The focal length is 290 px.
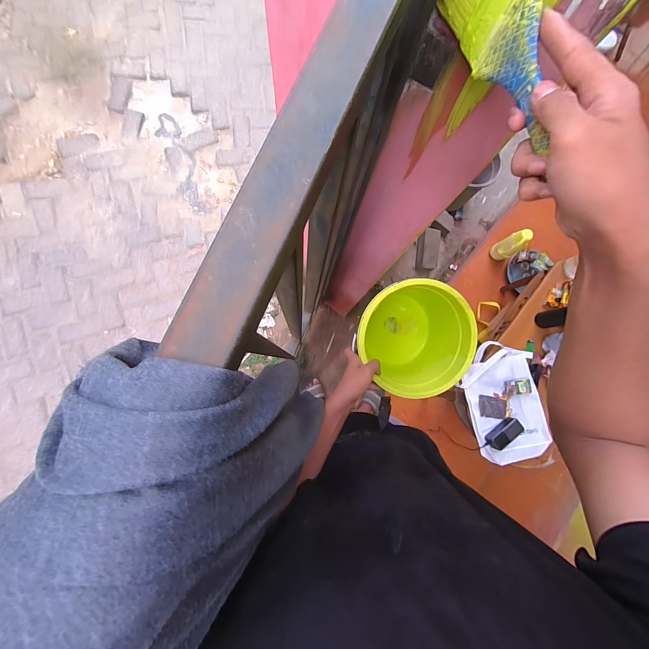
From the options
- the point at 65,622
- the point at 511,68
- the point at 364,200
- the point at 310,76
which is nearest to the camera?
the point at 65,622

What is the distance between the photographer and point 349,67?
167 mm

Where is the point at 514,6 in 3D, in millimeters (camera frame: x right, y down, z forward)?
(139, -233, 213)

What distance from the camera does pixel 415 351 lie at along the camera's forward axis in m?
0.758

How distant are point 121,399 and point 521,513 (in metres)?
1.730

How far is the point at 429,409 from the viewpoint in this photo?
1606mm

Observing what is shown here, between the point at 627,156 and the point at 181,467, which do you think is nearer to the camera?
the point at 181,467

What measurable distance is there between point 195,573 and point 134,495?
0.190ft

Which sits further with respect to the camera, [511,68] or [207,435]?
[511,68]

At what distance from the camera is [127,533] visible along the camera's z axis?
0.115 metres

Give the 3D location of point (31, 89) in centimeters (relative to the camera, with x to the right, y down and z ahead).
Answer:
(-180.6, -145.3, 178.9)

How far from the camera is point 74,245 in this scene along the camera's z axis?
66.24 inches

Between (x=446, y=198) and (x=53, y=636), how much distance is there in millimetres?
576

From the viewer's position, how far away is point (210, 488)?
0.453 ft

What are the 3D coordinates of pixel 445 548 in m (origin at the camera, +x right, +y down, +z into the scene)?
(0.104, 0.192, 0.248)

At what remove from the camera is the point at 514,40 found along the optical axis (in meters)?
0.221

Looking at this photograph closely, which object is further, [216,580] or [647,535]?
[647,535]

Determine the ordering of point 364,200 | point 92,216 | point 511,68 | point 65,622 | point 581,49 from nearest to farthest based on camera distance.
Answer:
point 65,622, point 581,49, point 511,68, point 364,200, point 92,216

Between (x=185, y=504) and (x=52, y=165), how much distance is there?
8.215ft

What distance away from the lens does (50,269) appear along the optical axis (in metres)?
1.650

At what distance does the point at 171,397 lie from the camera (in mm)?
129

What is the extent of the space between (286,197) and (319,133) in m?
0.042

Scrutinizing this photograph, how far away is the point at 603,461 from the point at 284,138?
38.0 cm
